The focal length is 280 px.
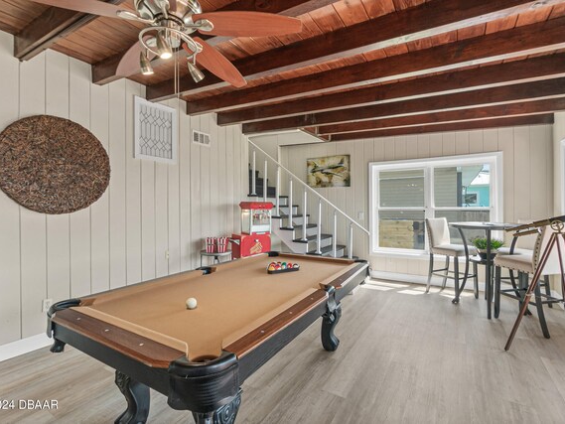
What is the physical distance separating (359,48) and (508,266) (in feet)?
9.13

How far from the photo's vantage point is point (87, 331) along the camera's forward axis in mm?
1261

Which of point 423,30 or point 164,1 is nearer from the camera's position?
point 164,1

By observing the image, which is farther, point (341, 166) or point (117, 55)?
point (341, 166)

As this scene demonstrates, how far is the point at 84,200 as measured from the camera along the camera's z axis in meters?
2.84

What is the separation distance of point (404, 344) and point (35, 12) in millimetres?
4076

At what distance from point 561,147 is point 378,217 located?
8.77 feet

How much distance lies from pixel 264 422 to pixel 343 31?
2.76m

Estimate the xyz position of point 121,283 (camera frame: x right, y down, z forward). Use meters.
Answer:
(-1.76, 0.79, 3.16)

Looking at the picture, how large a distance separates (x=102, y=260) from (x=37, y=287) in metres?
0.54

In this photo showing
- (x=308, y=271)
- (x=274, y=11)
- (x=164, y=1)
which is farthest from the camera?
(x=308, y=271)

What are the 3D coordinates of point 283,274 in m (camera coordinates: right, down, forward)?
(0.01, 0.52, 2.32)

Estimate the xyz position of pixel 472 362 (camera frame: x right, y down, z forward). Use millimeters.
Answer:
(1562, 1241, 2215)

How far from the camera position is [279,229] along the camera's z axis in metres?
4.73

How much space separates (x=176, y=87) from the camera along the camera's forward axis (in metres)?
2.90

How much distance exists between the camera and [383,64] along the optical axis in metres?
2.55

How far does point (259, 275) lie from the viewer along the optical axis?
90.4 inches

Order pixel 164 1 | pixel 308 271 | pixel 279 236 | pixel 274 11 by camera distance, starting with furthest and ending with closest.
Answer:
pixel 279 236
pixel 308 271
pixel 274 11
pixel 164 1

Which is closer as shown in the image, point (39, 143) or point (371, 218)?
point (39, 143)

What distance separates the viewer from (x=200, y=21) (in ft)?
4.47

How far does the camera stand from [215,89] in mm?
3441

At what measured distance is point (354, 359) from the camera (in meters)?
2.32

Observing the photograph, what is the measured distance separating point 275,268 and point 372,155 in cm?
356
